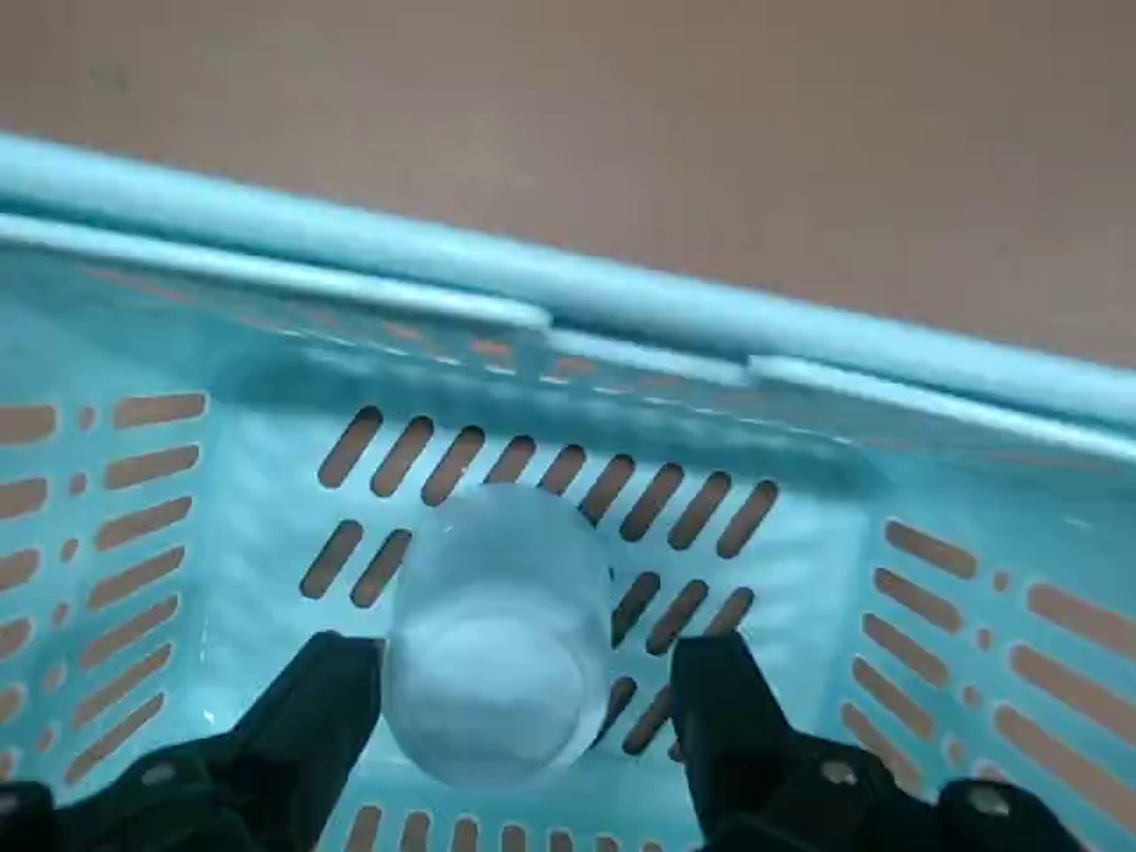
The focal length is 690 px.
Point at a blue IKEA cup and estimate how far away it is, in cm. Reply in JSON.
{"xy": [494, 645], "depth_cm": 15.7}
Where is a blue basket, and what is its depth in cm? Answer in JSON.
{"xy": [535, 293], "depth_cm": 9.5}
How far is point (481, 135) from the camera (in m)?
0.24
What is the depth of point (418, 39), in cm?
23.1
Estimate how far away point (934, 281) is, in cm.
25.3
